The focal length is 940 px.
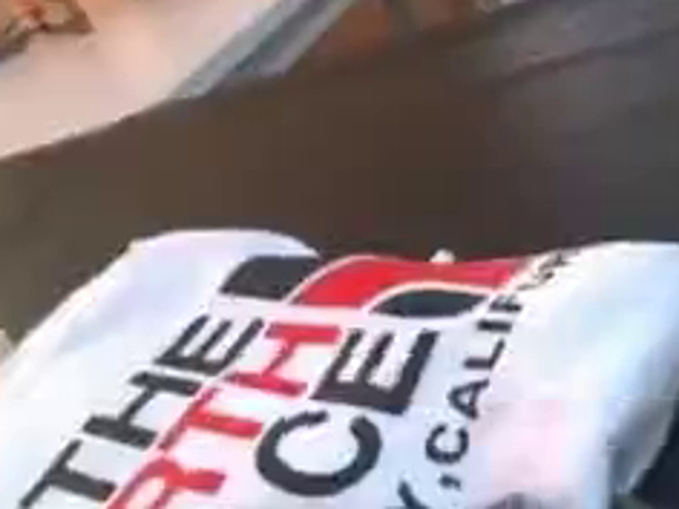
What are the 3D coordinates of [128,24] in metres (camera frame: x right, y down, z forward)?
(-0.277, -0.309, 1.362)

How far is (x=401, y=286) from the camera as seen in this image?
290 millimetres

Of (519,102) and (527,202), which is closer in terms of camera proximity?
(527,202)

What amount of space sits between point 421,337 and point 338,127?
327 millimetres

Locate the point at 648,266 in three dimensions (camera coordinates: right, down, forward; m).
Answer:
(0.083, 0.003, 0.243)

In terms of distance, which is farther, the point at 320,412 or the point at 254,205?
the point at 254,205

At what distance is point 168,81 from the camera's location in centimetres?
89.5

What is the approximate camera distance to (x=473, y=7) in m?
1.172

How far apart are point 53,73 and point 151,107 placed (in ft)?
1.612

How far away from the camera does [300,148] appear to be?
1.893 feet

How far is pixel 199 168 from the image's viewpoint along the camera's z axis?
63.3cm

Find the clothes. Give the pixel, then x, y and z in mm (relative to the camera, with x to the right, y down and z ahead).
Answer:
(231, 450), at (-29, 54, 269)

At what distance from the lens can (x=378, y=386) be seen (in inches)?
10.20

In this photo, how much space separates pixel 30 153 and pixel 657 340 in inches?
29.50

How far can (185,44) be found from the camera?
101.0 centimetres

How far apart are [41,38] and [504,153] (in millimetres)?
1344

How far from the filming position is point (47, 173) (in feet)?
2.625

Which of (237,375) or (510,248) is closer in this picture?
(237,375)
